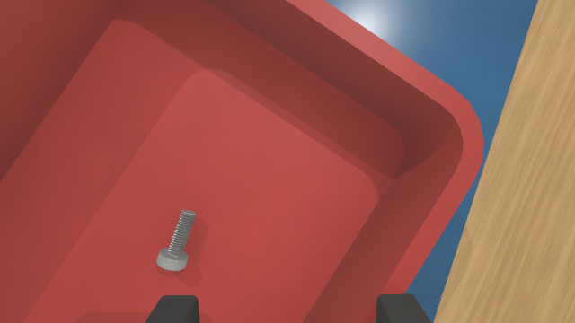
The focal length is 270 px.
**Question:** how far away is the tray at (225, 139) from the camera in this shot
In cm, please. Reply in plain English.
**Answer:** The tray at (225, 139) lies at roughly 11.8 cm from the camera.

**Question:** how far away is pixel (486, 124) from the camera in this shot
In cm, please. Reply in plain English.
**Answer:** Pixel (486, 124) lies at roughly 12.7 cm from the camera.

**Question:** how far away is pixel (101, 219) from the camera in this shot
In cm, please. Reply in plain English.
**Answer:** Pixel (101, 219) lies at roughly 11.5 cm from the camera.

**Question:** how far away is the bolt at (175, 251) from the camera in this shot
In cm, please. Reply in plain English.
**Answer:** The bolt at (175, 251) lies at roughly 10.8 cm from the camera.

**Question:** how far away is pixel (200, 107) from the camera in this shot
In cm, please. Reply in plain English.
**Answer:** Pixel (200, 107) lies at roughly 11.7 cm from the camera.

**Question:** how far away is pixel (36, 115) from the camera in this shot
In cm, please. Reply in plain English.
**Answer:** Pixel (36, 115) lies at roughly 10.9 cm from the camera.

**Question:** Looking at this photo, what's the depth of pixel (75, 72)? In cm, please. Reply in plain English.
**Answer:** The z-distance from the camera to pixel (75, 72) is 11.4 cm.

